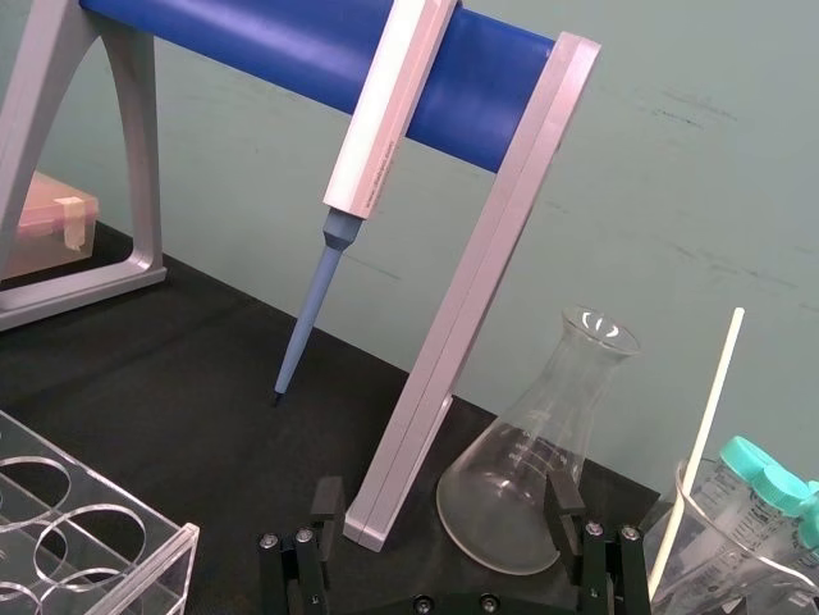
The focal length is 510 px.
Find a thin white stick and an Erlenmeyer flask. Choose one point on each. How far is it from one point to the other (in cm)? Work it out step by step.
Thin white stick: pixel (721, 374), depth ≈ 26.5 cm
Erlenmeyer flask: pixel (493, 487), depth ≈ 27.5 cm
Gap across the image ≈ 13.5 cm
Depth gap = 27.5 - 26.5 = 1.0 cm
Total distance = √(gap across the image² + depth gap²) = √(13.5² + 1.0²) = 13.5 cm
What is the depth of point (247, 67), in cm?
26.8
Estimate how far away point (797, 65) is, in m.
0.499
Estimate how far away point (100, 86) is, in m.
0.786
